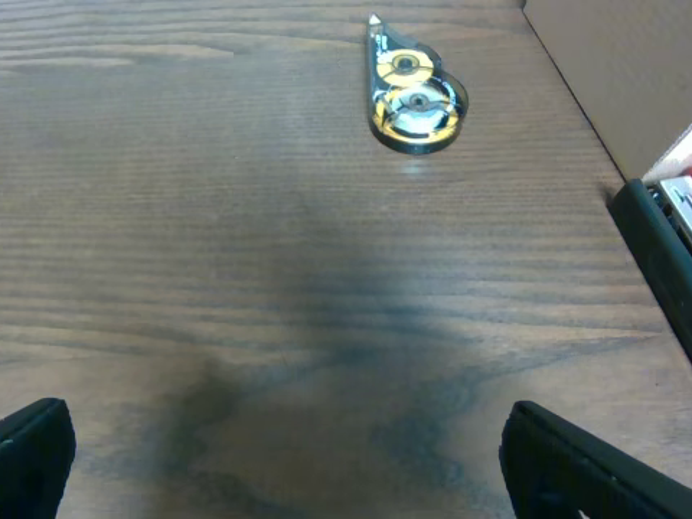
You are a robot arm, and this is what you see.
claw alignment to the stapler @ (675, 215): Right: 0.154 m and up: 0.008 m
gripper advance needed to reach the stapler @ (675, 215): 0.100 m
